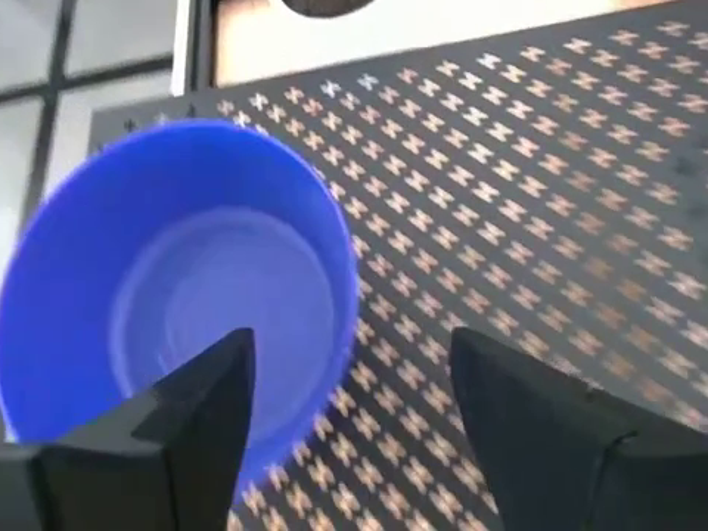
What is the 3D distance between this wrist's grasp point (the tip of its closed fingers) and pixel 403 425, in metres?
0.053

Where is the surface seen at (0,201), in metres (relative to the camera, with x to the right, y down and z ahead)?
(-1.115, -0.203, 1.411)

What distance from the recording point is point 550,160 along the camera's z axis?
0.169 meters

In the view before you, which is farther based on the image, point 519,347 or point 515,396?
point 519,347

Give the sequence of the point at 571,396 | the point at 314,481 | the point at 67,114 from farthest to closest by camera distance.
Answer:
the point at 67,114 → the point at 314,481 → the point at 571,396

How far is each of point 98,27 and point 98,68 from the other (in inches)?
6.90

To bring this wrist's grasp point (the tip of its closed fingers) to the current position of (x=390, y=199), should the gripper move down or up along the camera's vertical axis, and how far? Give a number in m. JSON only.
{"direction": "up", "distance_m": 0.044}

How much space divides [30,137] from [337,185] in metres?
1.707

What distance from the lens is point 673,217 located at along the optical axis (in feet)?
0.517

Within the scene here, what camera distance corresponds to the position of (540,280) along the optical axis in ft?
0.518

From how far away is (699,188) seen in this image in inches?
6.25

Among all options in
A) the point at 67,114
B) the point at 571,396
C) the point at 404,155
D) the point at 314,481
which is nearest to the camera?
the point at 571,396

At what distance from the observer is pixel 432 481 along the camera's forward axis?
0.145 m

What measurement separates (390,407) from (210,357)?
8.2cm

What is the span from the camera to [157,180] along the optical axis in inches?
6.20

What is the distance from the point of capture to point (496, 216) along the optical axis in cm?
16.7

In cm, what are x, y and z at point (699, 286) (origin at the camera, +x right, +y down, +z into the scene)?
(10.3, 0.6, 15.0)

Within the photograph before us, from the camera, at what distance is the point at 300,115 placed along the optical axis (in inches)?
7.51

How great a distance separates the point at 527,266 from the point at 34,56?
193.3 centimetres

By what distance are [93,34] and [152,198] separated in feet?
5.810

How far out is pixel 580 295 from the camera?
0.155 meters

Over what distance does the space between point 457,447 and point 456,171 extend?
3.64 inches

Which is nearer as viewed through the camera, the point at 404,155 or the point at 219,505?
the point at 219,505

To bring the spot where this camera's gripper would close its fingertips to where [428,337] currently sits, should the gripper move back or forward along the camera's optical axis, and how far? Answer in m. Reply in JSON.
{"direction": "forward", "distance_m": 0.049}

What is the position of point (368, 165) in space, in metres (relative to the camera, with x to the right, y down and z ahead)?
(0.005, -0.037, 0.180)

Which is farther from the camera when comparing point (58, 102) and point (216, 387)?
point (58, 102)

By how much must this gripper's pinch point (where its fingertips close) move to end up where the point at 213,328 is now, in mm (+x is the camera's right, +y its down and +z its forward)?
(-49, 1, 50)
